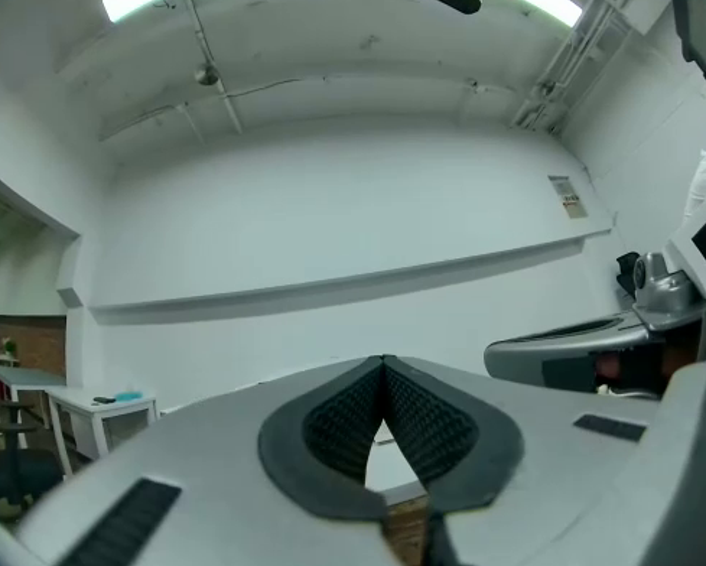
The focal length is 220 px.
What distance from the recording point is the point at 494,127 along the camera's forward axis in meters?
1.772

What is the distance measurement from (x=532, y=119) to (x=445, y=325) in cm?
274.9

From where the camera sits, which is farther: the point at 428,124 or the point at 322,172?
the point at 428,124

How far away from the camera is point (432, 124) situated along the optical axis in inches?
67.76

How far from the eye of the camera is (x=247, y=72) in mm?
1265

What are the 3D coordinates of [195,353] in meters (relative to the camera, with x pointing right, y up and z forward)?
(-1.086, -0.504, 1.348)

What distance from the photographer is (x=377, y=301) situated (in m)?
1.464

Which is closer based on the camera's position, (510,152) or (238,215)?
(238,215)

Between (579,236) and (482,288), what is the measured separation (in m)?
1.335

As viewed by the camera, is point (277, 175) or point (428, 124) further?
point (428, 124)

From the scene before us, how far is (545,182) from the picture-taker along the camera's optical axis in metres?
1.607

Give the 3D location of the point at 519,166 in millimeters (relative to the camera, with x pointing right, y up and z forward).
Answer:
(1675, 1148, 1635)

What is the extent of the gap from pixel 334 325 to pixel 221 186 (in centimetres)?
137.4

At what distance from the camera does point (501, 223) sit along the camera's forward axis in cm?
147.0

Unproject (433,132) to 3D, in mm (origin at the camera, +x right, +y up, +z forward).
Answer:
(760, 1444, 1694)

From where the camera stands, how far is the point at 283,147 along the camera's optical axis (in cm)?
160.2

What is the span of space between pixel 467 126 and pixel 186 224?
9.072 feet

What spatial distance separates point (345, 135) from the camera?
164.8 centimetres

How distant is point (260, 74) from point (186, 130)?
870 mm

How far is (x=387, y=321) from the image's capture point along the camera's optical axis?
1.433 m

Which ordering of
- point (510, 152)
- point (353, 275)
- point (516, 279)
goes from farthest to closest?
point (510, 152), point (516, 279), point (353, 275)

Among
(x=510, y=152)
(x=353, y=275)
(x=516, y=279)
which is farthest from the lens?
(x=510, y=152)

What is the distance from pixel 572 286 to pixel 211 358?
3055mm
